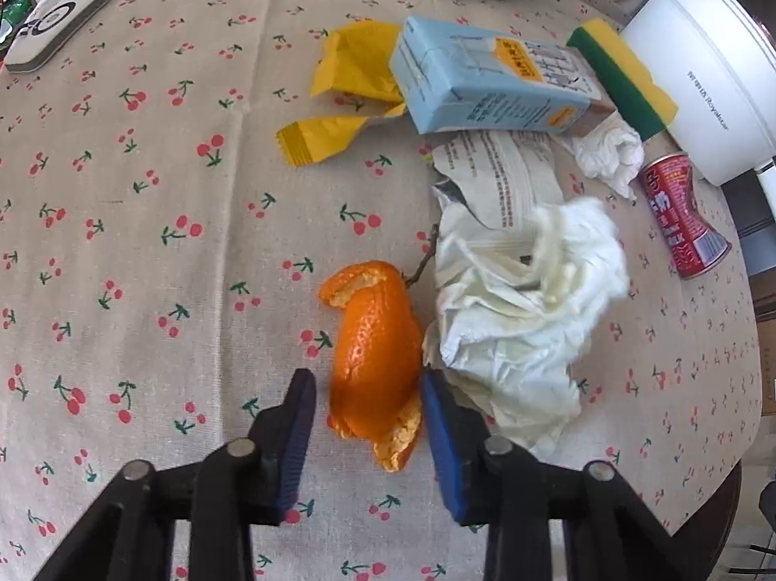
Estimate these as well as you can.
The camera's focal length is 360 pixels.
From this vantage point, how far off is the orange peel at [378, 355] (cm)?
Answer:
Maybe 11.1 cm.
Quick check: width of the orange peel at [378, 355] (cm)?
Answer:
3.1 cm or so.
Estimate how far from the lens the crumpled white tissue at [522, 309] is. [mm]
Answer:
The camera is 110 mm from the crumpled white tissue at [522, 309].
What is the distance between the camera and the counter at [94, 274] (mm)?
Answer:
That's 119 mm.
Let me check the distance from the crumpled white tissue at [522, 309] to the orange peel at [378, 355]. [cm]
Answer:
5.0 cm or so.
